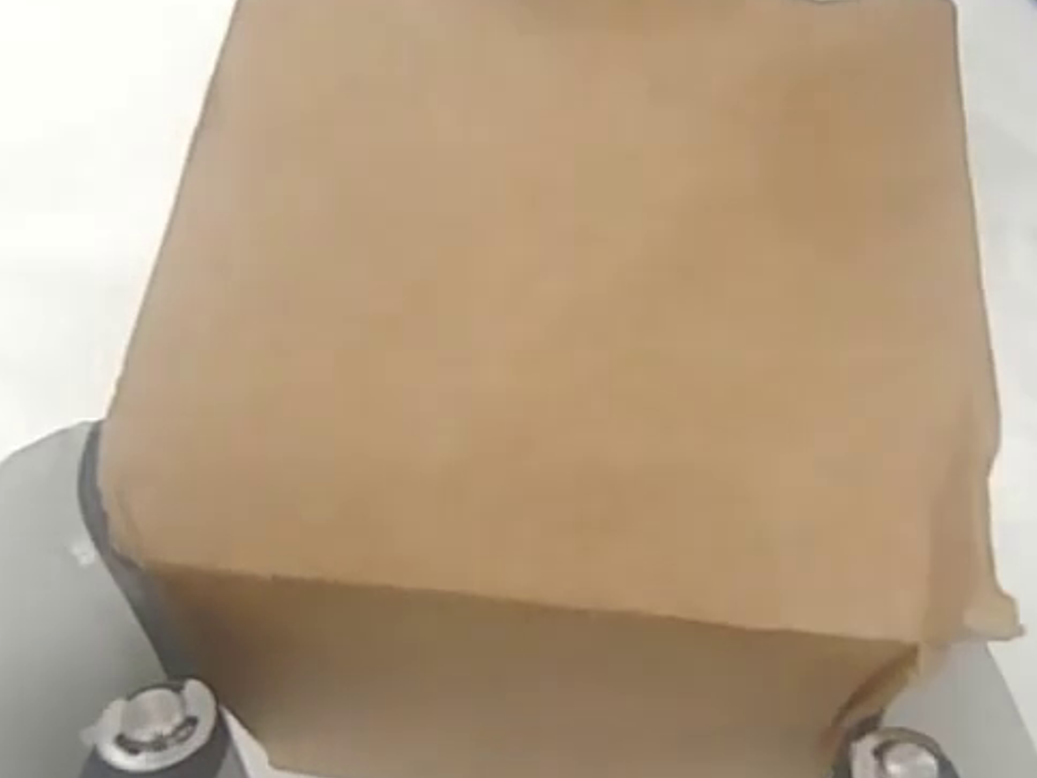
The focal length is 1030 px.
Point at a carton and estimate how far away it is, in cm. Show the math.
Pixel: (575, 309)
Endpoints: (131, 336), (997, 432)
Apparent size = sqrt((997 - 131)^2 + (432 - 336)^2) = 871 px
Real size: about 7.5 cm
Depth = focal length * real size / apparent size = 1030 * 7.5 / 871 = 8.9 cm
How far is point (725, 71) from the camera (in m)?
0.097
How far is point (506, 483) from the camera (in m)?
0.084
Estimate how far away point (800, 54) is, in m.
0.098
